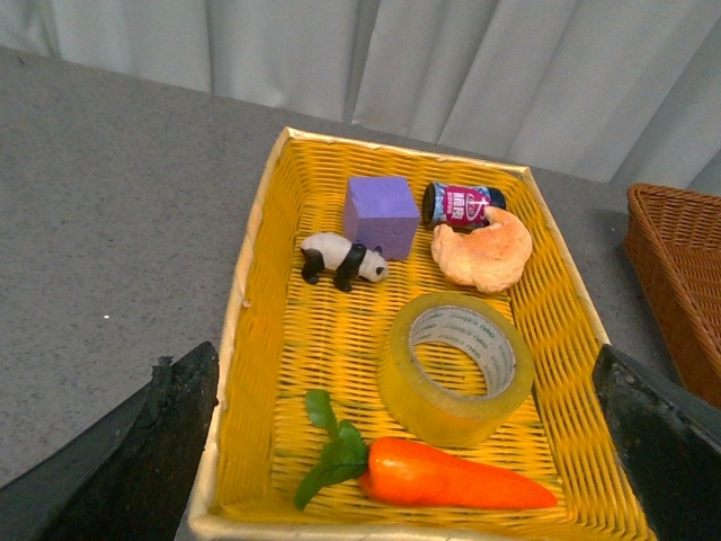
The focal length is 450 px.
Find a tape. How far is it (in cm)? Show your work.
Location: (444, 417)
Endpoints: (396, 314), (503, 421)
Size in the image = sqrt((503 - 396)^2 + (421 - 314)^2) = 151 px
Actual size: about 10.5 cm
Depth = focal length * actual size / size in the image = 450 * 10.5 / 151 = 31.3 cm
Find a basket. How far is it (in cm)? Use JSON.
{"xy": [674, 224], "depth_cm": 55.9}
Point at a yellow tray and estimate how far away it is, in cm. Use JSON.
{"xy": [296, 337], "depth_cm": 37.1}
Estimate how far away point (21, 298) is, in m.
0.35
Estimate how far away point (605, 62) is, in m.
0.54
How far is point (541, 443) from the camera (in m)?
0.35
